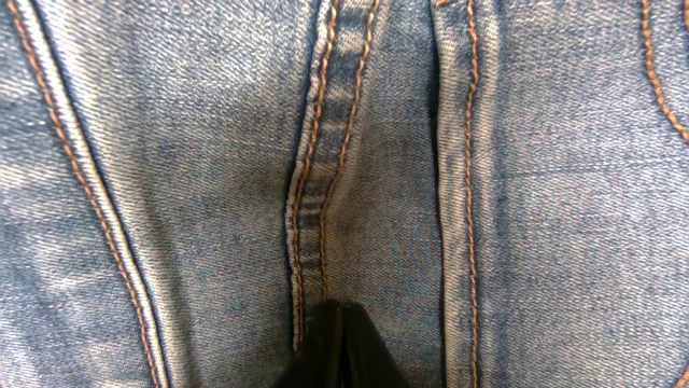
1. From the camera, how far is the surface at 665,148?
3.5 in
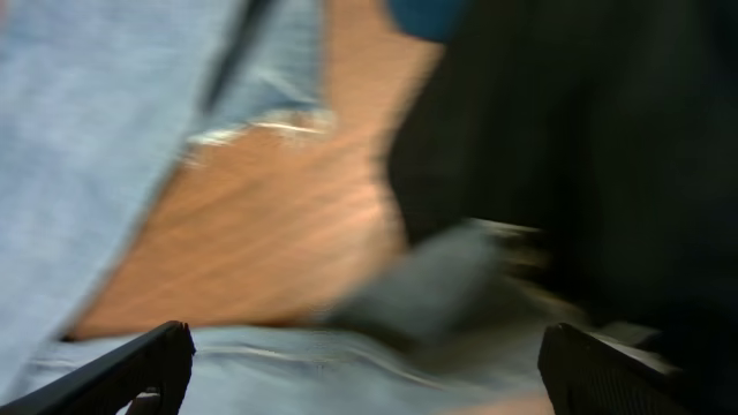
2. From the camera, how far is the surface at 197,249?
9.0 in
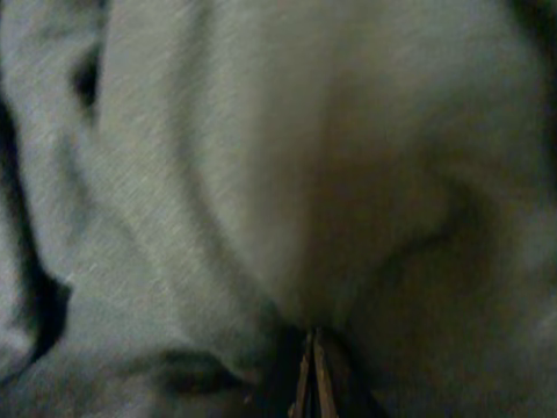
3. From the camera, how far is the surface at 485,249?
3.7 in
